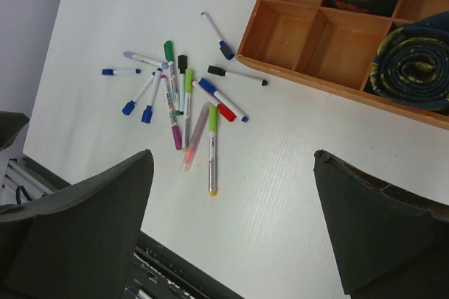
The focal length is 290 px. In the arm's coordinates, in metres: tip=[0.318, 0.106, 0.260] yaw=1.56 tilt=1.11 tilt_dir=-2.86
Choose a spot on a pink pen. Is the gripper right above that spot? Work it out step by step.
Pink pen: at (178, 138)
Spot straight below the gripper: (331, 161)
Gap right in the image ~ -0.246 m
Gap up in the image ~ 0.038 m
Image right, in the arm's axes = (cos(yaw), sin(yaw)) = (cos(1.56), sin(1.56)) = (0.011, 1.000)
Image up, in the arm's axes = (-sin(yaw), cos(yaw)) = (-1.000, 0.011)
Move = gap right * image right + gap up * image up = -0.246 * (0.011, 1.000) + 0.038 * (-1.000, 0.011) = (-0.041, -0.246) m
Goal = tip + move = (0.318, 0.106) + (-0.041, -0.246) = (0.277, -0.140) m
Distance to move = sqrt((-0.041)**2 + (-0.246)**2) = 0.249 m
Lined up (within 0.02 m)? 0.249 >= 0.02, so no
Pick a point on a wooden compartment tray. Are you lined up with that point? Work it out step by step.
Wooden compartment tray: at (308, 43)
Spot straight below the gripper: (331, 161)
Gap right in the image ~ -0.014 m
Gap up in the image ~ 0.146 m
Image right, in the arm's axes = (cos(yaw), sin(yaw)) = (cos(1.56), sin(1.56)) = (0.011, 1.000)
Image up, in the arm's axes = (-sin(yaw), cos(yaw)) = (-1.000, 0.011)
Move = gap right * image right + gap up * image up = -0.014 * (0.011, 1.000) + 0.146 * (-1.000, 0.011) = (-0.146, -0.012) m
Goal = tip + move = (0.318, 0.106) + (-0.146, -0.012) = (0.172, 0.094) m
Distance to move = sqrt((-0.146)**2 + (-0.012)**2) = 0.146 m
Lined up (within 0.02 m)? 0.146 >= 0.02, so no
